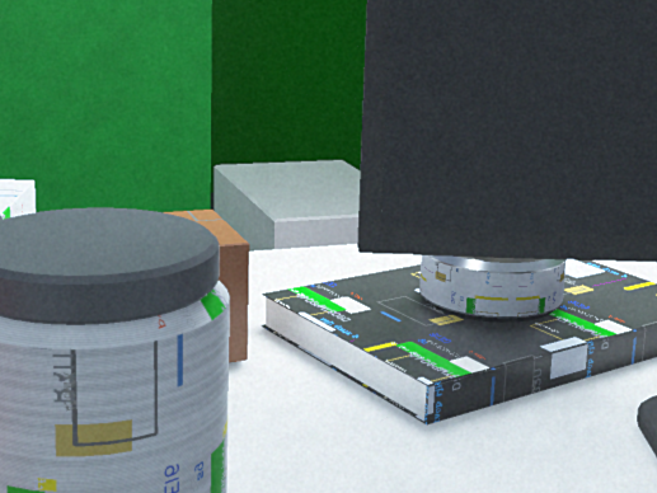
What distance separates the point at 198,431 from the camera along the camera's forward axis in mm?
347

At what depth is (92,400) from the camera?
1.061 ft

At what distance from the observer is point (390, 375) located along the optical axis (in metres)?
0.568

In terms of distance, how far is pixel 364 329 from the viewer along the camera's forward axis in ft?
1.996

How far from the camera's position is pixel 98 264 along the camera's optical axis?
1.076ft

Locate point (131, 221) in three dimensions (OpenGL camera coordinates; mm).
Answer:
(-66, 8, -374)

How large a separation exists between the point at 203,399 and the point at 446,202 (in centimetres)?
14.7

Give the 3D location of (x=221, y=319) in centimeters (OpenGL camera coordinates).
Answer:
(-3.3, -2.3, -35.1)

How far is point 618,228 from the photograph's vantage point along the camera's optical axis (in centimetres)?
45.0

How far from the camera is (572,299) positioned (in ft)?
2.192

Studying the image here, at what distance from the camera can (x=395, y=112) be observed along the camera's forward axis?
43.7 centimetres

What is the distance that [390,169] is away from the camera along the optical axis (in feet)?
1.456

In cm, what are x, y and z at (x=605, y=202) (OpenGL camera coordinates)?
(11.2, 1.8, -44.7)
